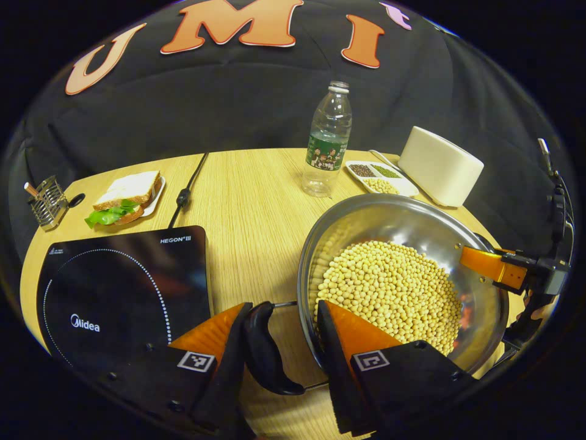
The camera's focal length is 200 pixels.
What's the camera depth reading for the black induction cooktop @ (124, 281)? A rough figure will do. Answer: 12cm
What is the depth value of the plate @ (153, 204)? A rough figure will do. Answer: 26cm
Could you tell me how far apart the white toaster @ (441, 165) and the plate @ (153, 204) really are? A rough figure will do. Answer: 59cm
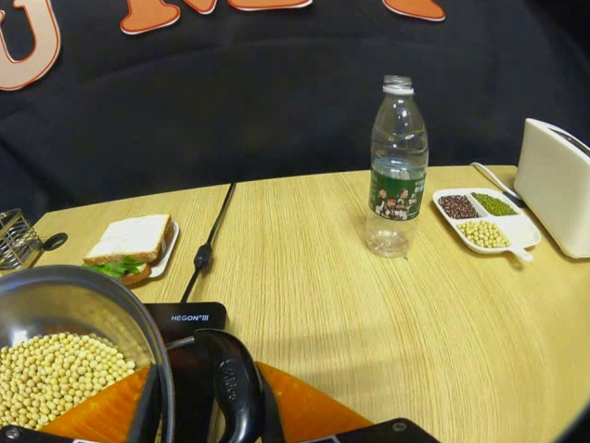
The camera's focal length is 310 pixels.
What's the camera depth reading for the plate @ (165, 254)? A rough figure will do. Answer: 36cm
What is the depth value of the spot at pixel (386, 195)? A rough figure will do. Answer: 32cm
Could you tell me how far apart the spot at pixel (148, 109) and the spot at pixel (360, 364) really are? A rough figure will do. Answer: 59cm
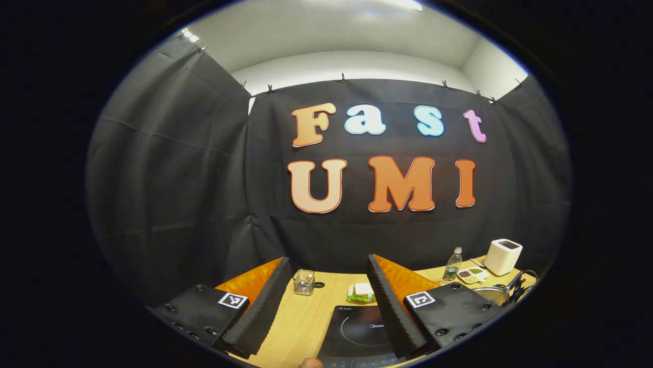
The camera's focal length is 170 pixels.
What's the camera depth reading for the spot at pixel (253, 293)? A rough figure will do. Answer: 7cm
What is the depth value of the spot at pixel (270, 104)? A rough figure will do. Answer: 96cm
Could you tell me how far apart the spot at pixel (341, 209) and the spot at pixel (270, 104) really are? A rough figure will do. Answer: 92cm
